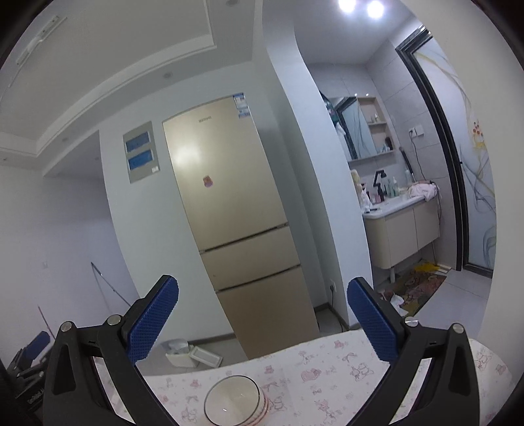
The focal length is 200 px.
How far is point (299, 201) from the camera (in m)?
1.60
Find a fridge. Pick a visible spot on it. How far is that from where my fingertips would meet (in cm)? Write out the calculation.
Where the fingertips would meet: at (262, 274), depth ~ 12.9 cm
Fridge: at (237, 219), depth ~ 105.6 cm
Forward = object depth - fingertip depth = 105.6 - 12.9 = 92.7 cm
Right of the fingertips ~ -12.4 cm
Down from the fingertips ~ -3.4 cm
Straight-line distance = sqrt(forward**2 + right**2 + down**2) = sqrt(92.7**2 + (-12.4)**2 + (-3.4)**2) = 93.6 cm
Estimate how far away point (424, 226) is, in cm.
120.2
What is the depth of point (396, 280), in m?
1.58
